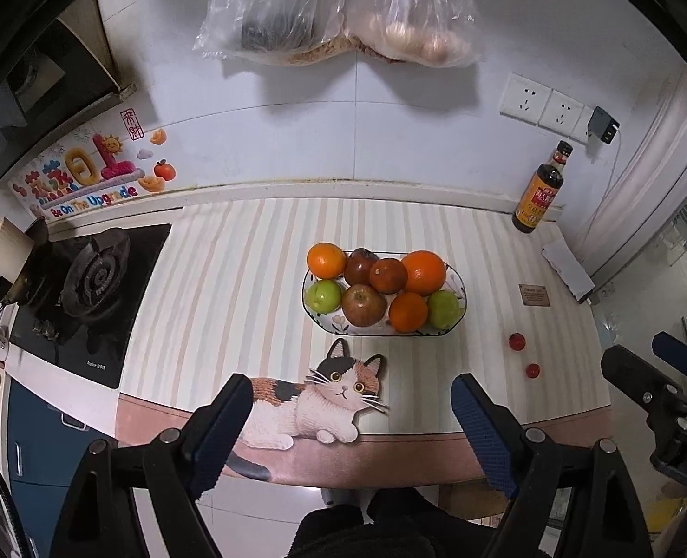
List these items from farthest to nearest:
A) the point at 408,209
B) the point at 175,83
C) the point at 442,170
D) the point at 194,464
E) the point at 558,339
the point at 408,209
the point at 442,170
the point at 558,339
the point at 175,83
the point at 194,464

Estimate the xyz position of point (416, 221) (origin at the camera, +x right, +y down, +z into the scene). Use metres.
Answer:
(0.155, -0.123, 0.588)

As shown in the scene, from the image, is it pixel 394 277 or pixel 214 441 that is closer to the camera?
pixel 214 441

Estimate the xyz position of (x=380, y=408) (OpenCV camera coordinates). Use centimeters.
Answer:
(5.5, 19.3, 39.4)

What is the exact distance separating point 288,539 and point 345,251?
1164mm

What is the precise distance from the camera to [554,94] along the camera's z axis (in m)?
0.34

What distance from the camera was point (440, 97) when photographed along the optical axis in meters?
0.41

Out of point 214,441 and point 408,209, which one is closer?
point 214,441

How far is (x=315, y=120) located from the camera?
18.54 inches

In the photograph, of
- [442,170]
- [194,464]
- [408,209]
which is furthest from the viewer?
[408,209]

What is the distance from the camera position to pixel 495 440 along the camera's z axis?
2.76 inches

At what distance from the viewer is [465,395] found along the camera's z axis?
0.10 m

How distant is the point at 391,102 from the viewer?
0.43 meters

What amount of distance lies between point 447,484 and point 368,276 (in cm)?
94.9

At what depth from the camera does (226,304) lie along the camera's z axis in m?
0.49

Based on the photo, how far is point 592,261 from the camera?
1.718 feet

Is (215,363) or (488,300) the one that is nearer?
(215,363)

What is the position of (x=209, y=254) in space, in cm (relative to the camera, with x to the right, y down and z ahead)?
(-28.0, -5.4, 55.0)

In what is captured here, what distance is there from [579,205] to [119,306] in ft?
3.74

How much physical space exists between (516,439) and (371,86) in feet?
1.67

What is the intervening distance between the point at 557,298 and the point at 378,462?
490mm

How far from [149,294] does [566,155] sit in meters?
0.90

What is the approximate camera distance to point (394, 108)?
44.2 cm
